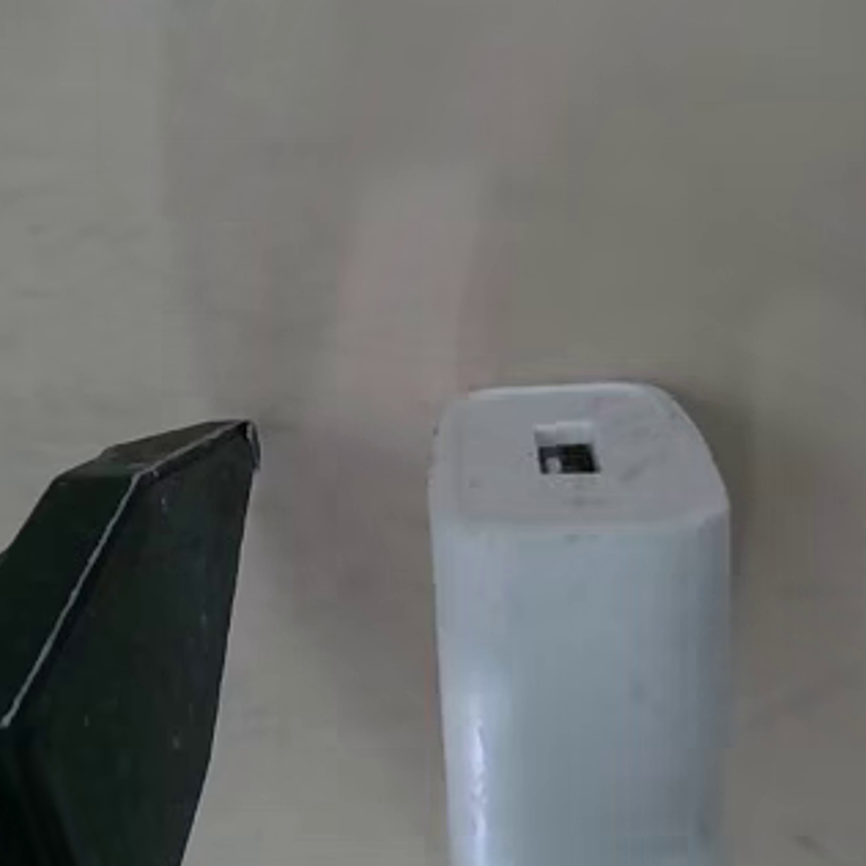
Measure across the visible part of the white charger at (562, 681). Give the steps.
Actual size ~ 2.5 cm
Edges: (442, 681), (727, 681)
Size in pixels = 727 - 442 = 285 px
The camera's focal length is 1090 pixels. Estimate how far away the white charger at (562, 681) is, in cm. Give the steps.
Distance = focal length * actual size / size in pixels = 1090 * 2.5 / 285 = 9.6 cm
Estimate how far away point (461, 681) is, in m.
0.092
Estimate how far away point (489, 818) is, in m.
0.091
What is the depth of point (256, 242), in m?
0.106
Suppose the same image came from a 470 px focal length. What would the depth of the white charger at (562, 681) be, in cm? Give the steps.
Distance = focal length * actual size / size in pixels = 470 * 2.5 / 285 = 4.1 cm
